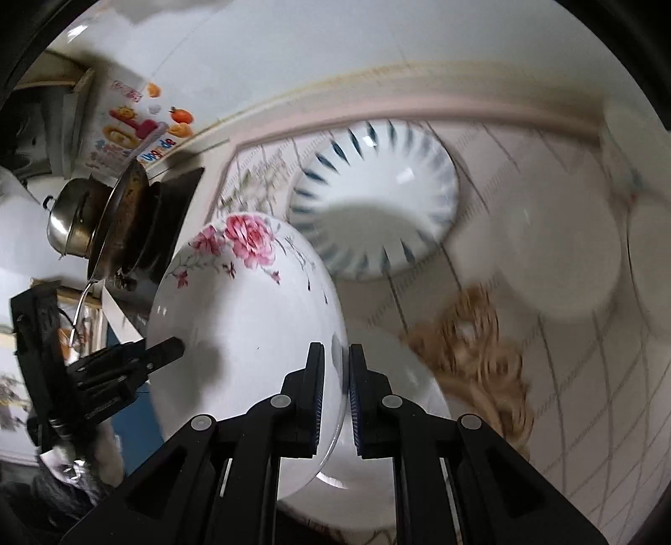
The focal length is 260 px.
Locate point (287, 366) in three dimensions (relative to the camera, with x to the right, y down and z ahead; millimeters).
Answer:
(-28, 50, 151)

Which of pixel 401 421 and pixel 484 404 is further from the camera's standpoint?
pixel 484 404

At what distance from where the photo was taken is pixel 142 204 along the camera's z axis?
409 mm

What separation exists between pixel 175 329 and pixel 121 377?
72 millimetres

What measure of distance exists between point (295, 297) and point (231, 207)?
301mm

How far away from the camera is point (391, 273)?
0.237 m

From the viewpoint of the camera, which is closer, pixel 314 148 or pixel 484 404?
pixel 484 404

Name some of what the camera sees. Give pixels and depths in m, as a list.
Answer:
- blue-striped bowl (377, 167): 0.266 m

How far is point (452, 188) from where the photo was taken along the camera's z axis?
21.4 centimetres

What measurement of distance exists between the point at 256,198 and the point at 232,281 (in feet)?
0.700

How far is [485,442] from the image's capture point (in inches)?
2.11

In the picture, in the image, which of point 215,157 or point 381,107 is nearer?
point 381,107

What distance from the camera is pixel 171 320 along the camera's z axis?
19.9 centimetres

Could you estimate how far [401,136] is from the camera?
0.798 feet

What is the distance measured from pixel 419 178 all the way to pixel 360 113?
148 mm

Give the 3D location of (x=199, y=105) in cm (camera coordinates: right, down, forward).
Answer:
(-25.7, -34.5, 36.0)

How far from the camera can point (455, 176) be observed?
0.690 ft

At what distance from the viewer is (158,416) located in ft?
0.567
